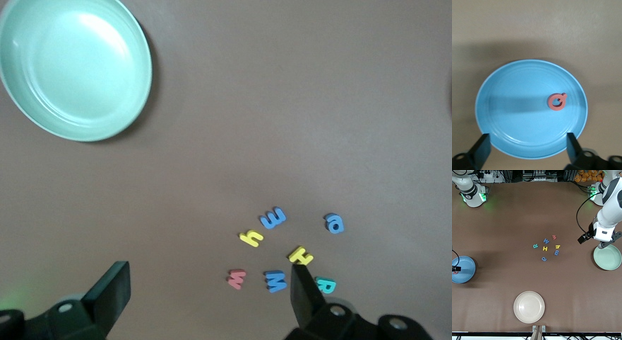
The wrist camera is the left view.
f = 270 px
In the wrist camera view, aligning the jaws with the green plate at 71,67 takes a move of 20.8 cm to the left and 18.9 cm up.
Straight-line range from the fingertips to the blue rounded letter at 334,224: 34.7 cm.
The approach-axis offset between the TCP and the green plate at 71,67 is 22.9 cm.
